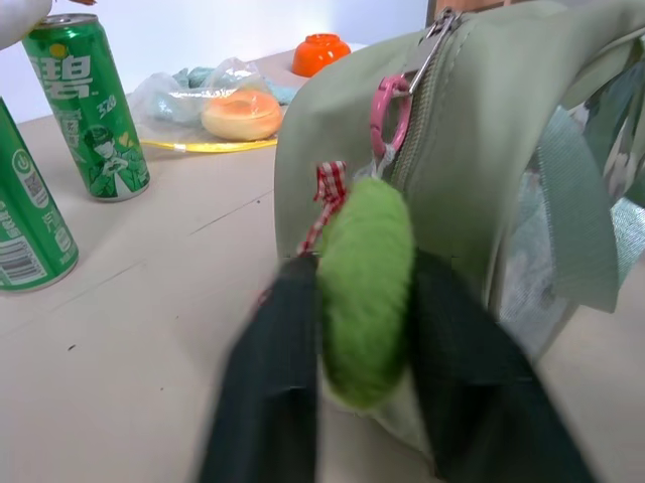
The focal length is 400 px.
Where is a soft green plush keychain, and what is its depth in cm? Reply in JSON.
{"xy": [365, 286], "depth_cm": 7.3}
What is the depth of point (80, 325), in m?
0.238
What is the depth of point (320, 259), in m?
0.086
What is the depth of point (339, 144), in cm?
12.5
